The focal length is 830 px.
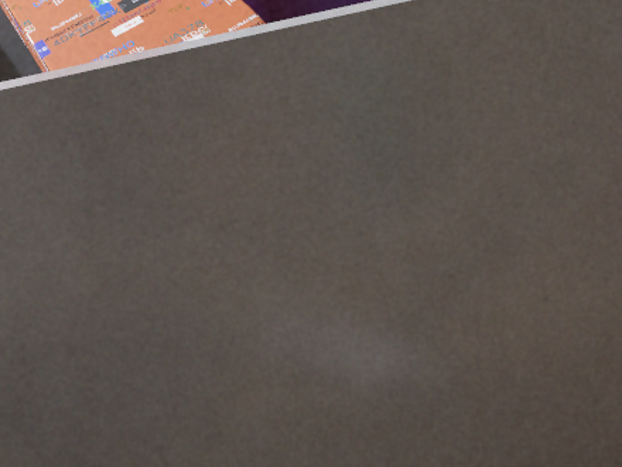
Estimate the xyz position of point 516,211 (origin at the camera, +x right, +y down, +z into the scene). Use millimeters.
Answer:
(69, -7, 280)

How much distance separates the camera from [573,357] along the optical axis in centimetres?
30.9

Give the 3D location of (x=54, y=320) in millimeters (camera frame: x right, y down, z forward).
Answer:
(-93, 32, 299)

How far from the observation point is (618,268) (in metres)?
0.291

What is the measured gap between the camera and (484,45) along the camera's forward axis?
9.94 inches

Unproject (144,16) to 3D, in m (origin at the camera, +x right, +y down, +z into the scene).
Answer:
(-0.061, -0.080, 0.311)

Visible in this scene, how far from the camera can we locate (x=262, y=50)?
9.94 inches

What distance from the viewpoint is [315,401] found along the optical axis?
0.319 m

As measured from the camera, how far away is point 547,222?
28.2 centimetres

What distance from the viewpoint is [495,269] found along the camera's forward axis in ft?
0.953

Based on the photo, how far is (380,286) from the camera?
29.4 cm

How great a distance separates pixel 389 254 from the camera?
11.30 inches
